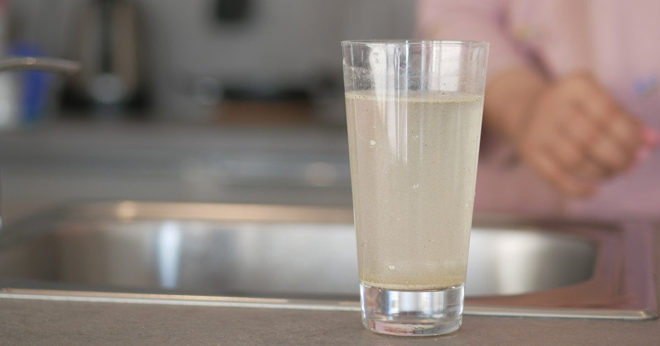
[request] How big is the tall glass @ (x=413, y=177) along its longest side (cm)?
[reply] Approximately 15.1 centimeters
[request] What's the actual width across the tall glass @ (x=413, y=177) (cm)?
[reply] Approximately 6.4 centimeters
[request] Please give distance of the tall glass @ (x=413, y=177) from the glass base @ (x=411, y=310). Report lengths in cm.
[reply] Approximately 6.9 centimeters
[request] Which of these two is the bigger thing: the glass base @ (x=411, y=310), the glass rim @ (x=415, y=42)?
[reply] The glass rim
